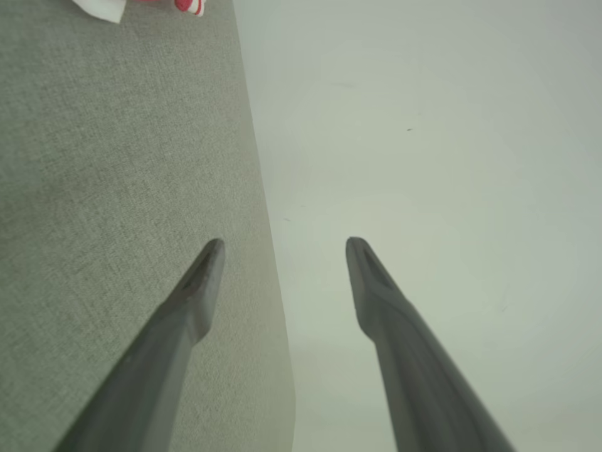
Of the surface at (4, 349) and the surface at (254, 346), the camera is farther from the surface at (254, 346).
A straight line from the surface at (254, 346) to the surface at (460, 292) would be 0.604 meters long.
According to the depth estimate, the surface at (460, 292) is 0.752 meters from the camera.
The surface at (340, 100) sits 0.559 meters from the camera.
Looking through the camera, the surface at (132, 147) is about 0.161 meters away.
